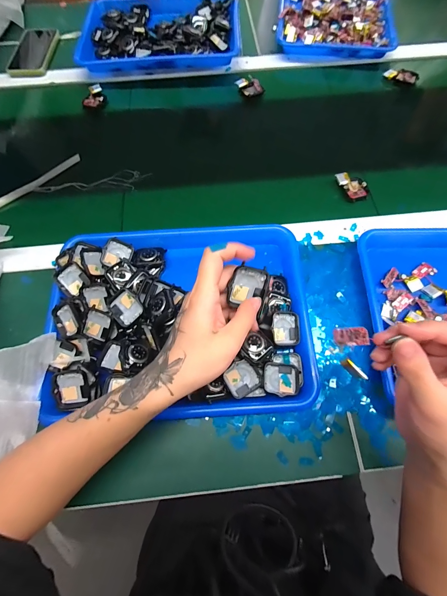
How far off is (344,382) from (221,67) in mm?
643

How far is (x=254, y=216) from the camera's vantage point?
0.537m

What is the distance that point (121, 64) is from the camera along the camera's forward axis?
555mm

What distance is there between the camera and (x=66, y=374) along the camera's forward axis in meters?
0.321

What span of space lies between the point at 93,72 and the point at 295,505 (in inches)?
34.48

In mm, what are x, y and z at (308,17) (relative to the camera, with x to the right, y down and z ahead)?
(189, -624, 602)

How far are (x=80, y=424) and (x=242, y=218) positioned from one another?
0.432 metres

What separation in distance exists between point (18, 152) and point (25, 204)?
0.389 meters

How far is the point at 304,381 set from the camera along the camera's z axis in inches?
12.98

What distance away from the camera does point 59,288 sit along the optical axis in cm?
36.7

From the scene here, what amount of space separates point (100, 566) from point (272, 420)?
1.704 feet

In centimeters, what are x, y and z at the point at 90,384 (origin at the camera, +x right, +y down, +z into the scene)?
(-15.5, 10.2, 32.7)

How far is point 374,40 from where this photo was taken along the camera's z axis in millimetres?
570

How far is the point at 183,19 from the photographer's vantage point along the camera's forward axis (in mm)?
594

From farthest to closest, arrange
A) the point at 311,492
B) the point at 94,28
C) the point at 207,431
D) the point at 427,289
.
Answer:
the point at 94,28 → the point at 311,492 → the point at 427,289 → the point at 207,431

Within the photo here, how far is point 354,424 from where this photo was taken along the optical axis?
12.98 inches

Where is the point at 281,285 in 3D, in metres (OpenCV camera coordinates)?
(0.080, -0.017, 0.375)

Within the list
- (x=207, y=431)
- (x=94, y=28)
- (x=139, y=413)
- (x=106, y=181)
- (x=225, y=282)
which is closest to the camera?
(x=139, y=413)

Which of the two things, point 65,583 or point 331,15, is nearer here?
point 65,583

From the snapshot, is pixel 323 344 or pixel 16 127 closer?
pixel 323 344

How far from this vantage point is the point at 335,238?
41.7 centimetres

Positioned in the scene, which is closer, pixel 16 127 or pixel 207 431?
pixel 207 431

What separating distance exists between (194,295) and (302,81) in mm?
605
